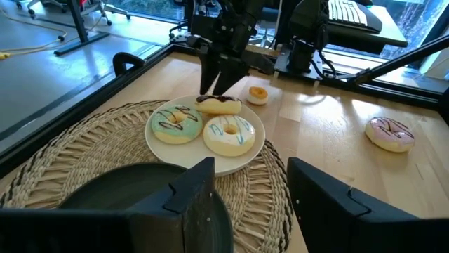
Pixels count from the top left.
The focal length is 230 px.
the round black plate @ (111, 192) alignment move from the tool axis (meters):
0.15 left / 0.11 down
fingertips → the cream donut @ (389, 133) (meters):
0.42
the green-iced donut @ (177, 120) lateral offset from jaws (meters):
0.10 left
